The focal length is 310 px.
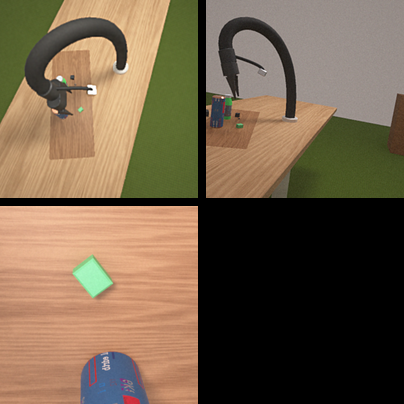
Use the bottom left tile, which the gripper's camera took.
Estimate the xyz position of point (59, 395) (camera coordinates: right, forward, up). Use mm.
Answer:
(-36, 290, -83)

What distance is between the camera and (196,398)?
0.300 meters

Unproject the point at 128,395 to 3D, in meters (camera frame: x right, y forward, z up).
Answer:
(0.020, 0.215, -0.063)

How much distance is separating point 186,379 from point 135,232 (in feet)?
0.479

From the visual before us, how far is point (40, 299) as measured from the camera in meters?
0.256

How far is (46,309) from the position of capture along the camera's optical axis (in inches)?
10.22

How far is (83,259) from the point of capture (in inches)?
9.70

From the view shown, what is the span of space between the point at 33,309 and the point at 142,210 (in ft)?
0.382

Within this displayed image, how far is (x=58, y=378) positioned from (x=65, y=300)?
7.5 centimetres

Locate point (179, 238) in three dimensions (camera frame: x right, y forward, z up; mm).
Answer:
(63, 244, 52)

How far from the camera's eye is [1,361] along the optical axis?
27.5 cm

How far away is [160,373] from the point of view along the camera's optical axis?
0.943ft

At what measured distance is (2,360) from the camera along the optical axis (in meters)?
0.275

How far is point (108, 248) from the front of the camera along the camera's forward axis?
24.4 centimetres

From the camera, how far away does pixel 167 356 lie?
11.08 inches

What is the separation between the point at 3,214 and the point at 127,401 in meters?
0.160
